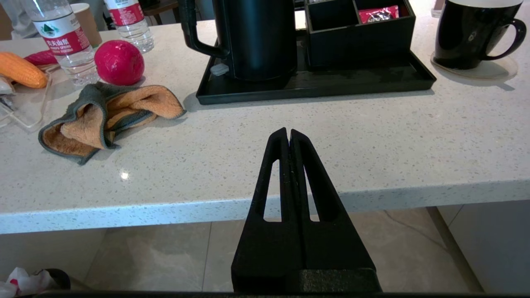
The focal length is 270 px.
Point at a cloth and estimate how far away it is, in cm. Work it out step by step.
Position in the image: (63, 137)
Edge pixels: (42, 146), (162, 86)
Span in the image = sqrt((162 - 42)^2 + (146 - 86)^2) = 134 px
Physical span ≈ 19.5 cm
Depth = focal length * physical span / span in the image = 270 * 19.5 / 134 = 39.3 cm
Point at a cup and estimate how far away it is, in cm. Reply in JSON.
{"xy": [475, 20], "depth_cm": 37.4}
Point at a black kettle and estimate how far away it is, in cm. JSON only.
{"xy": [254, 49], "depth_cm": 42.3}
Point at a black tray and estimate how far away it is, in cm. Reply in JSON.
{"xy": [392, 73], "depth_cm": 44.0}
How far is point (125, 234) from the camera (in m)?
1.356
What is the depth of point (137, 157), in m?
0.358
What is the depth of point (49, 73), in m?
0.571
